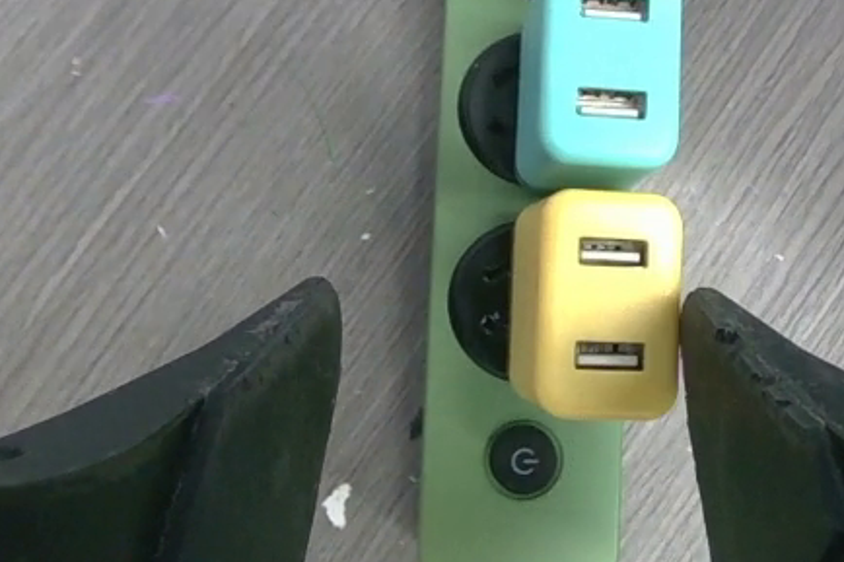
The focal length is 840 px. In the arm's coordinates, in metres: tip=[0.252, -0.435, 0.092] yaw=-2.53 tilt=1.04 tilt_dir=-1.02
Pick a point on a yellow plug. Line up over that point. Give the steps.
Yellow plug: pixel (597, 236)
Spot straight below the gripper: (501, 305)
Offset right in the image ~ 0.015 m
Offset up in the image ~ 0.011 m
Image right, in the arm's axes = (cos(yaw), sin(yaw)) = (cos(-2.53), sin(-2.53)) = (-0.819, -0.574)
Image up, in the arm's axes = (-sin(yaw), cos(yaw)) = (0.574, -0.819)
Move = offset right * image right + offset up * image up = 0.015 * (-0.819, -0.574) + 0.011 * (0.574, -0.819) = (-0.006, -0.018) m
Target = tip + move = (0.252, -0.435) + (-0.006, -0.018) = (0.246, -0.453) m
Distance to move = sqrt((-0.006)**2 + (-0.018)**2) = 0.019 m
Already lined up (within 0.02 m)? 0.019 < 0.02, so yes
